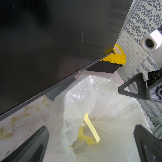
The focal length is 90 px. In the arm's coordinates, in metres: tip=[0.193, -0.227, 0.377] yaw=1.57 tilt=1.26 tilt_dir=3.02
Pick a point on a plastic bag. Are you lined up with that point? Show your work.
Plastic bag: at (103, 91)
Going straight down, the gripper lands at: (71, 147)
Offset right in the image ≈ 0.084 m
Offset up in the image ≈ 0.146 m
Image right, in the arm's axes = (cos(yaw), sin(yaw)) = (cos(1.57), sin(1.57)) = (0.001, 1.000)
Image up, in the arm's axes = (-sin(yaw), cos(yaw)) = (-1.000, 0.001)
Move = offset right * image right + offset up * image up = 0.084 * (0.001, 1.000) + 0.146 * (-1.000, 0.001) = (-0.146, 0.084) m
Goal = tip + move = (0.193, -0.227) + (-0.146, 0.084) = (0.047, -0.143) m
Length of the move = sqrt((-0.146)^2 + 0.084^2) = 0.168 m
Lined up (within 0.02 m)? 0.168 >= 0.02, so no
